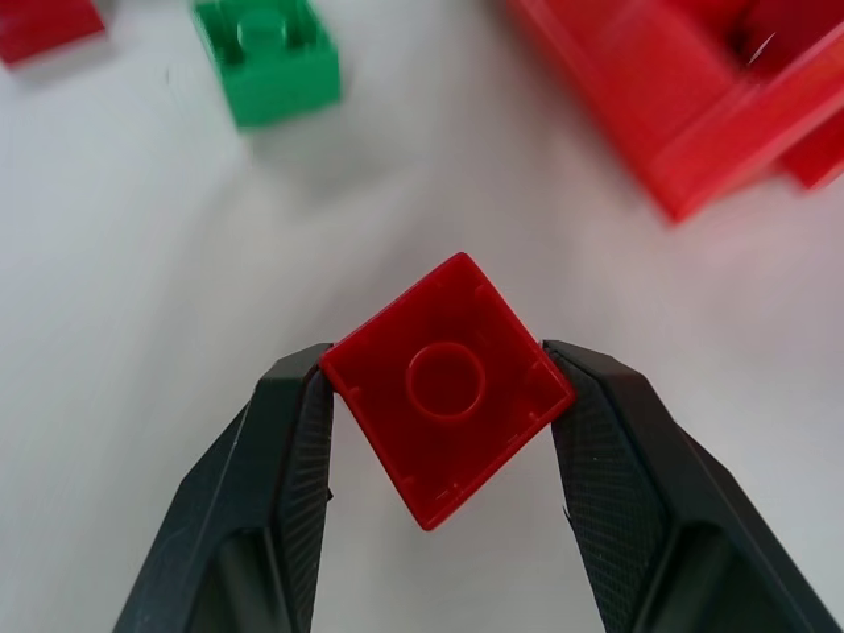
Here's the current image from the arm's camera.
> Which way, left or right, should the square green block seen at (273,56) be pushed, as seen from the camera, to bring it to the middle of the picture?
right
> Suppose you stand behind the camera facing the same way. Which shoulder, right or left, is the square green block seen at (273,56) farther from?
right
> If depth keying removed only the more distant of the square green block seen at (273,56) and the small red block seen at (446,383), would the small red block seen at (446,383) disappear from the picture?
no
> Cropping away the upper part of the picture bit by bit, which of the small red block seen at (446,383) or the square green block seen at (273,56) is the last to remain?
the small red block
